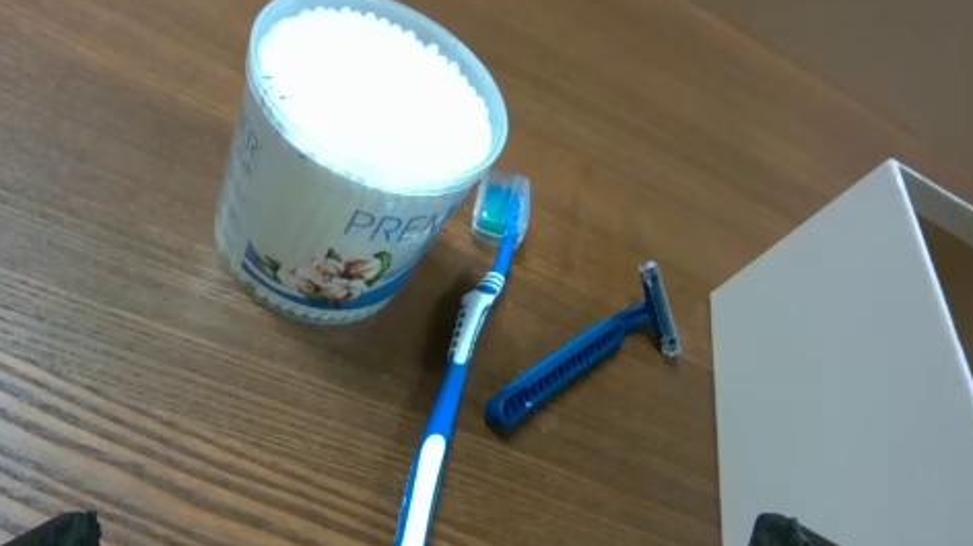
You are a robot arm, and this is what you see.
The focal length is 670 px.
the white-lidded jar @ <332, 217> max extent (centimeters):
10.9
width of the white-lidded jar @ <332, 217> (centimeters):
7.1
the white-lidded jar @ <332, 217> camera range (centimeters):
19.2
